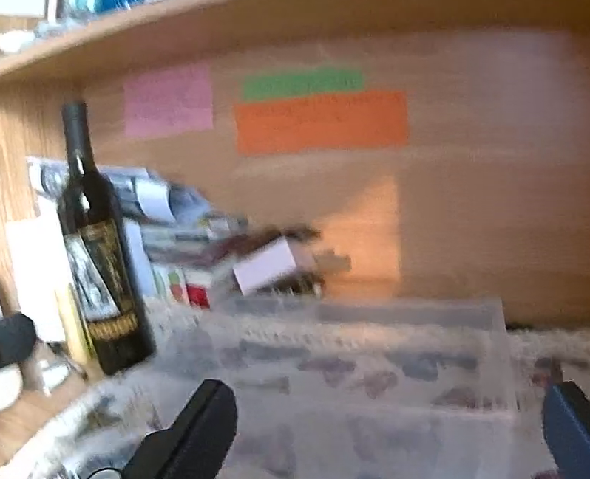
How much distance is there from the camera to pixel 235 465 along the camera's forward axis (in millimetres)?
300

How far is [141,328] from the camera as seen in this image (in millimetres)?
465

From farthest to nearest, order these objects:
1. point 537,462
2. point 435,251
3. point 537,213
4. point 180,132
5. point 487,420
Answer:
point 180,132 > point 435,251 > point 537,213 > point 537,462 > point 487,420

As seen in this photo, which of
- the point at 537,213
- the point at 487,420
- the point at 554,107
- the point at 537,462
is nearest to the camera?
the point at 487,420

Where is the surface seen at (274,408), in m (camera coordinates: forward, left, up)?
(0.267, 0.015, -0.102)

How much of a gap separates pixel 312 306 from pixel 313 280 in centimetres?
9.2

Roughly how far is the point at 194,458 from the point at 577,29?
1.588ft

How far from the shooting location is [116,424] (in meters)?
0.360

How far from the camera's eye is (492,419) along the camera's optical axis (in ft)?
0.711

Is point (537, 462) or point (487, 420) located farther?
point (537, 462)

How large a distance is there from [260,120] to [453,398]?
365 mm

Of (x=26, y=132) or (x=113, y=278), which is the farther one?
(x=26, y=132)

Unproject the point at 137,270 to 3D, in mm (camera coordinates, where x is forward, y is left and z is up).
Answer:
(473, 171, -31)

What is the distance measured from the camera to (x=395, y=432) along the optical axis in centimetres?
24.4

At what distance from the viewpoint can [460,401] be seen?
34.1cm

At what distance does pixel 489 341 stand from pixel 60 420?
43.3cm

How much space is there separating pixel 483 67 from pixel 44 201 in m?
0.543

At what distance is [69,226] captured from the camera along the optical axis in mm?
416

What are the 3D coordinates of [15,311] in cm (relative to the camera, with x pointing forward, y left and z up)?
(49.5, 35.9, -8.0)

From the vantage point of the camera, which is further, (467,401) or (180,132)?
(180,132)

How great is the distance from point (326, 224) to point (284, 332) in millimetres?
138

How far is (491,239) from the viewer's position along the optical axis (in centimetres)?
45.9

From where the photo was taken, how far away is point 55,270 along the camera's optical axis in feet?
1.635
